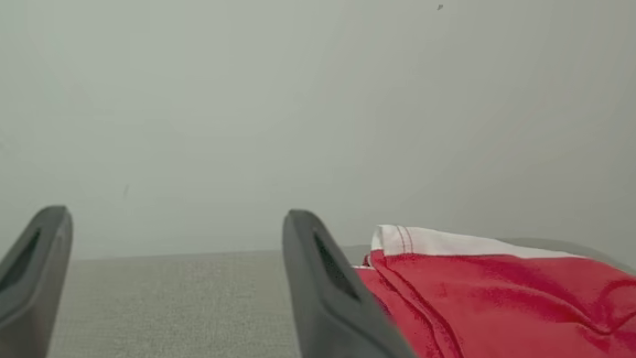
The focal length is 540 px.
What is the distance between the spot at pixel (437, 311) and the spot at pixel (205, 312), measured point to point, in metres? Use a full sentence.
The real-world distance between the spot at pixel (437, 311) and the spot at pixel (205, 312) is approximately 0.170 metres.
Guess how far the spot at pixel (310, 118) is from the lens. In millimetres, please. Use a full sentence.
The spot at pixel (310, 118) has a depth from the camera of 640 millimetres.
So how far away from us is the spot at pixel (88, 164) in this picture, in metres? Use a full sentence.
The spot at pixel (88, 164) sits 0.617 metres from the camera.
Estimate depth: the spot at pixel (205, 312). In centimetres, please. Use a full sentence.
The range from the camera to the spot at pixel (205, 312) is 38.5 centimetres.
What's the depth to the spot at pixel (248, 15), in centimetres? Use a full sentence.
In this image, the depth of the spot at pixel (248, 15) is roughly 59.0 centimetres.
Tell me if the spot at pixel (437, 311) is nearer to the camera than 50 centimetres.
Yes.
